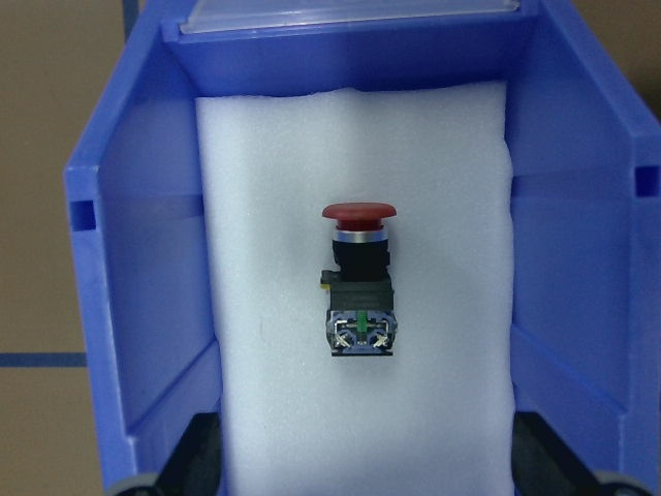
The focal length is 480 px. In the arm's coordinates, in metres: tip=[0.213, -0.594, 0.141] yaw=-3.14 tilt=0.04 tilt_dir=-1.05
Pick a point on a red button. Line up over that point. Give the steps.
Red button: at (358, 301)
Spot straight below the gripper: (362, 347)
Error right in the image ≈ -0.002 m
Error up in the image ≈ 0.024 m
Image right, in the arm's axes = (cos(yaw), sin(yaw)) = (cos(-3.14), sin(-3.14)) = (-1.000, -0.002)
Image up, in the arm's axes = (-sin(yaw), cos(yaw)) = (0.002, -1.000)
Move = error right × image right + error up × image up = -0.002 × (-1.000, -0.002) + 0.024 × (0.002, -1.000) = (0.002, -0.024) m
Goal = tip + move = (0.213, -0.594) + (0.002, -0.024) = (0.215, -0.618) m
Distance to move = √(0.002² + (-0.024)²) = 0.024 m
Lined up already (within 0.02 m)? 0.024 ≥ 0.02, so no
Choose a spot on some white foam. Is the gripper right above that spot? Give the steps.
White foam: at (257, 206)
Spot straight below the gripper: (362, 347)
Error right in the image ≈ -0.057 m
Error up in the image ≈ 0.074 m
Image right, in the arm's axes = (cos(yaw), sin(yaw)) = (cos(-3.14), sin(-3.14)) = (-1.000, -0.002)
Image up, in the arm's axes = (-sin(yaw), cos(yaw)) = (0.002, -1.000)
Move = error right × image right + error up × image up = -0.057 × (-1.000, -0.002) + 0.074 × (0.002, -1.000) = (0.057, -0.074) m
Goal = tip + move = (0.213, -0.594) + (0.057, -0.074) = (0.270, -0.668) m
Distance to move = √(0.057² + (-0.074)²) = 0.093 m
Lined up (within 0.02 m)? 0.093 ≥ 0.02, so no
